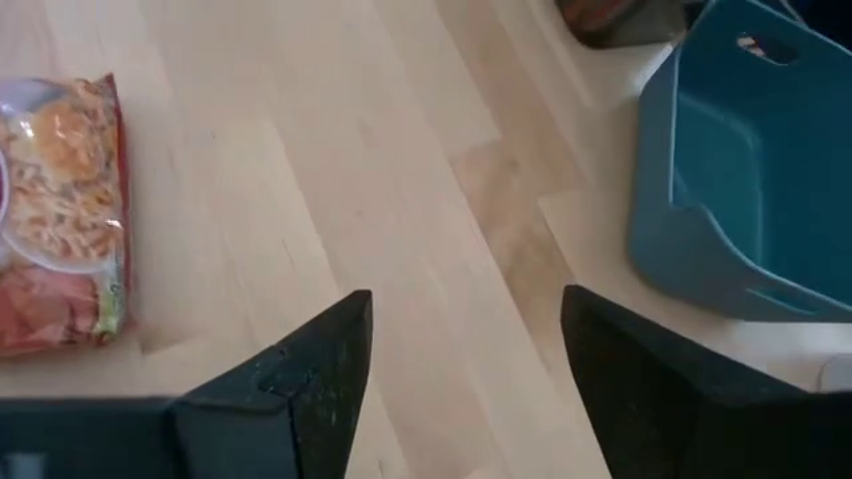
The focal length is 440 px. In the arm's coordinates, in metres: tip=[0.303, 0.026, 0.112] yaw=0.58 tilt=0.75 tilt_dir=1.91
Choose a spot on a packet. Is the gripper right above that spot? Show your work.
Packet: pixel (63, 166)
Where the gripper would land: (390, 361)
Gap right in the image: about -0.149 m
Gap up in the image: about 0.071 m
Image right, in the arm's axes = (cos(yaw), sin(yaw)) = (cos(0.58), sin(0.58)) = (0.836, 0.548)
Image up, in the arm's axes = (-sin(yaw), cos(yaw)) = (-0.548, 0.836)
Move = gap right * image right + gap up * image up = -0.149 * (0.836, 0.548) + 0.071 * (-0.548, 0.836) = (-0.163, -0.022) m
Goal = tip + move = (0.303, 0.026) + (-0.163, -0.022) = (0.140, 0.004) m
Distance to move = sqrt((-0.163)^2 + (-0.022)^2) = 0.164 m
Lined up (within 0.02 m)? 0.164 >= 0.02, so no
